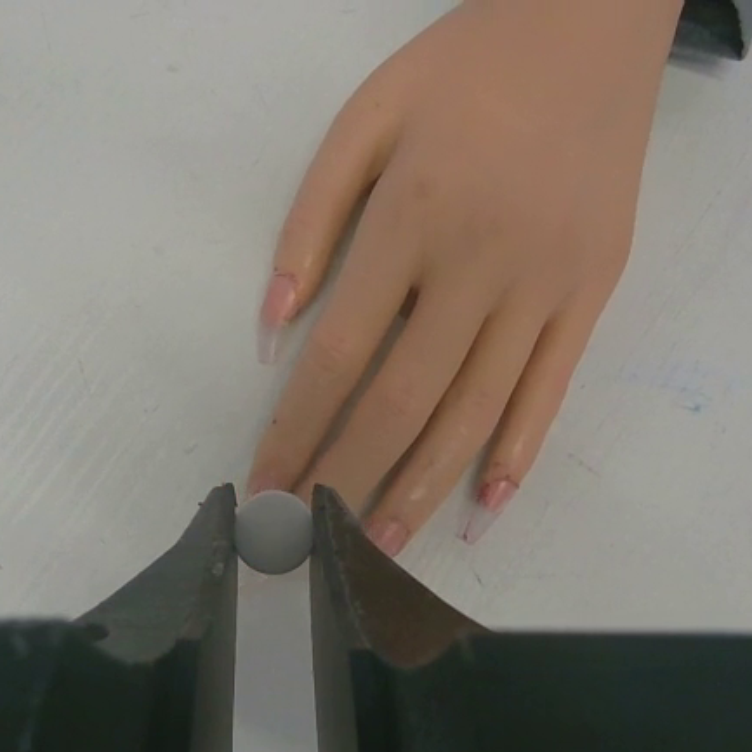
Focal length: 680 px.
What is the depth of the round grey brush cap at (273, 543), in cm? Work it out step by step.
Physical size ≈ 1.5 cm
Edges: (273, 492), (273, 573)
Size in pixels = 573 - 492 = 81 px
Distance = focal length × physical size / size in pixels = 680 × 1.5 / 81 = 12.6 cm
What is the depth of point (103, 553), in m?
0.183
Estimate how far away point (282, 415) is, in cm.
17.6
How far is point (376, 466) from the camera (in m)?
0.172
